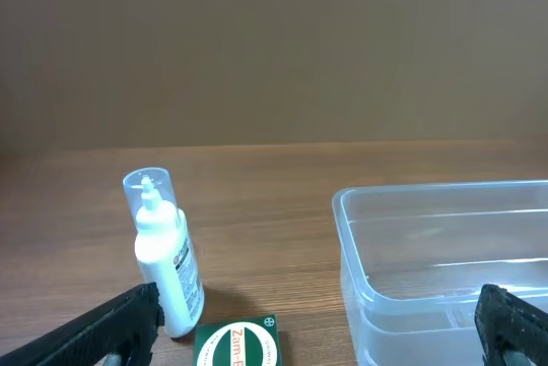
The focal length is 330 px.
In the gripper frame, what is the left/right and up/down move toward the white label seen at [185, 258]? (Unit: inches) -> Move 4.0in left and 3.5in down.
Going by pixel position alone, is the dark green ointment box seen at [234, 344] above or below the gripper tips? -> In the 2D image, the dark green ointment box seen at [234, 344] is below the gripper tips.
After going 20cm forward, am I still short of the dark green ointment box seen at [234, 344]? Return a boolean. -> False
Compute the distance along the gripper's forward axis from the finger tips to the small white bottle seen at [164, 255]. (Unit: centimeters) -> 11.2cm forward.
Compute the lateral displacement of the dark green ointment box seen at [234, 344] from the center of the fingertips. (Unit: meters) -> Maybe 0.062m left.
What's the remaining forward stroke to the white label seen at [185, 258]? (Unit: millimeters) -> I'd say 128mm.
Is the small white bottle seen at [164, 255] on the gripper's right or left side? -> My answer: left.
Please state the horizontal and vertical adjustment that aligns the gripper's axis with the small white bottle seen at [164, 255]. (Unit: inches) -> You'd move 4.2in left and 2.9in down.
